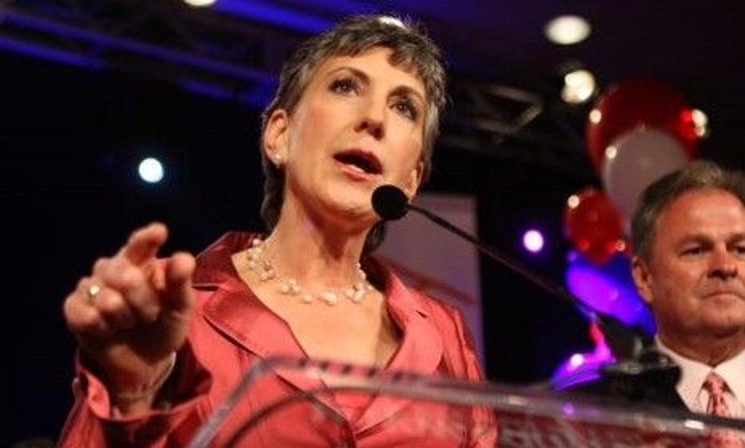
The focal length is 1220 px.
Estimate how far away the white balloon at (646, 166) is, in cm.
365.4
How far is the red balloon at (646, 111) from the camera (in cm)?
387.7
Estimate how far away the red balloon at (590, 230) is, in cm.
436.7
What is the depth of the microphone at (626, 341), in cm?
121.4
